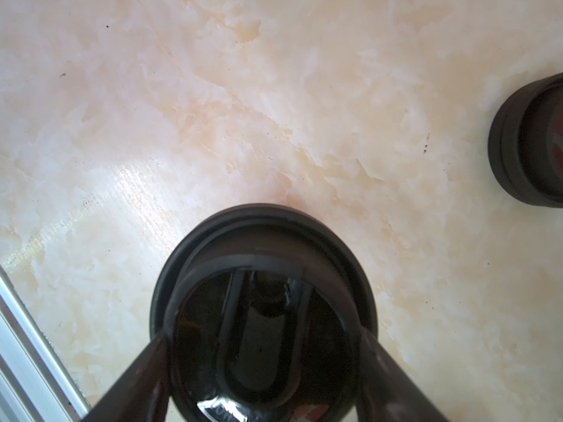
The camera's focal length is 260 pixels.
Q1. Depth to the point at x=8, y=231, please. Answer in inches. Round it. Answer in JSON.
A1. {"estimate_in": 7}

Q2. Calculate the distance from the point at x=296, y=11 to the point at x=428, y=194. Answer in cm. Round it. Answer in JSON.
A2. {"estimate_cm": 16}

